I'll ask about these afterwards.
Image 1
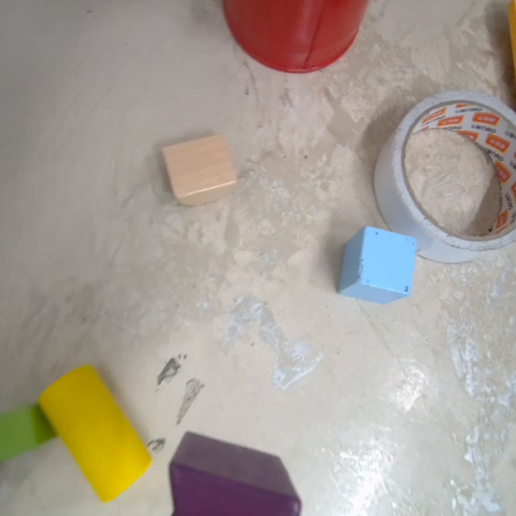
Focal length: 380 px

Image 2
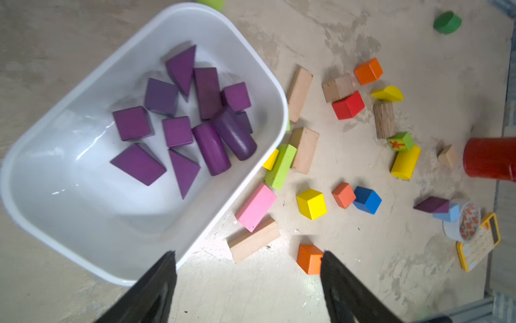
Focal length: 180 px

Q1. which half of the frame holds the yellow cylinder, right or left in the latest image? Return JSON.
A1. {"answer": "right"}

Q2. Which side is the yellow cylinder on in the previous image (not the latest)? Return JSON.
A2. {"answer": "left"}

